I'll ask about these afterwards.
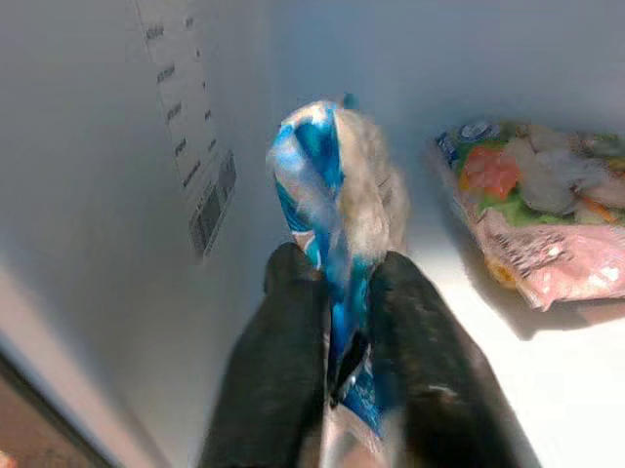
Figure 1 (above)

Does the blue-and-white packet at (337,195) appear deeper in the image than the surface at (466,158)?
no

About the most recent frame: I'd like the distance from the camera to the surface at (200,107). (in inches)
5.2 in

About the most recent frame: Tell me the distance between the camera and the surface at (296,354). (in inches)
2.4 in

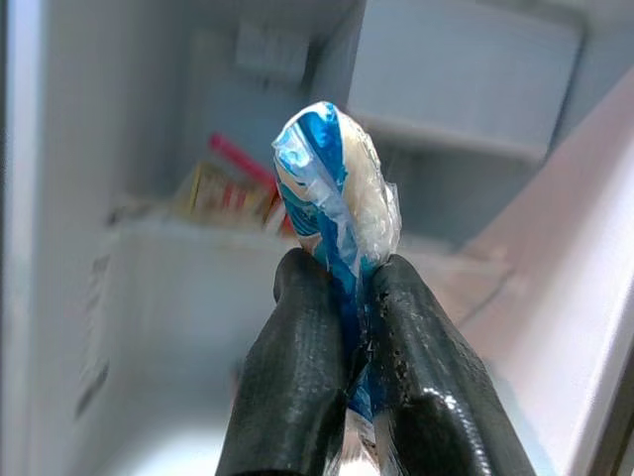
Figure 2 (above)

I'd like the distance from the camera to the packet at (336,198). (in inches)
3.0 in

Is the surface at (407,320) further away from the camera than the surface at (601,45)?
no

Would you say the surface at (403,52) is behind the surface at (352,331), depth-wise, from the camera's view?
yes

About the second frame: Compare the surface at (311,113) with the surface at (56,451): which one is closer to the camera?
the surface at (311,113)

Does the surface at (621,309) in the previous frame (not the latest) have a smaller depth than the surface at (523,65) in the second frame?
yes

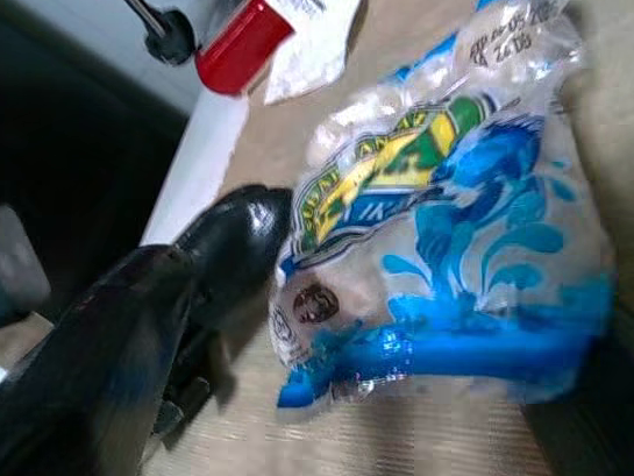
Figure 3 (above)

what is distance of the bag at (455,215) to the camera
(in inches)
3.1 in

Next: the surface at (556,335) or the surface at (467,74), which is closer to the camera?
the surface at (556,335)

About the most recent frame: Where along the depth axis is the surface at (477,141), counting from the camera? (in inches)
3.9 in

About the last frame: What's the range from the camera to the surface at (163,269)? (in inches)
3.4 in

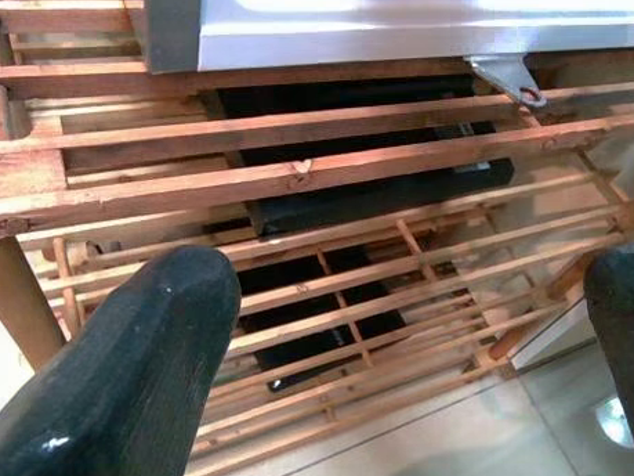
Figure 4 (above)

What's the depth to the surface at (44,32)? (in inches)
11.1 in

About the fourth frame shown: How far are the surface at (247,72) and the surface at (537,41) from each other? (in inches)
7.4 in

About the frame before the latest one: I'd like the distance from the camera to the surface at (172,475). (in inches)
8.5 in

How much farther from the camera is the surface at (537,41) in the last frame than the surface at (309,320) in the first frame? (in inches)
10.5 in

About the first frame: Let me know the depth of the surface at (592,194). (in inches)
7.2 in

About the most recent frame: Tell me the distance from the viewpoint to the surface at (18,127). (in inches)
9.8 in

